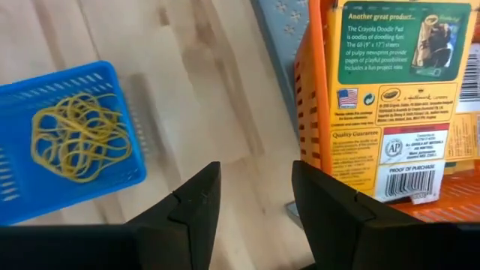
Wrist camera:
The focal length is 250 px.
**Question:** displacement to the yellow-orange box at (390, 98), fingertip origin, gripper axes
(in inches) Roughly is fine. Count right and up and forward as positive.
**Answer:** 3, 1, 1

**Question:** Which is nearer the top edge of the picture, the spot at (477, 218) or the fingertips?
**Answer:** the fingertips

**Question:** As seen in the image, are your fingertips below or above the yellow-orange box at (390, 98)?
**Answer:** below

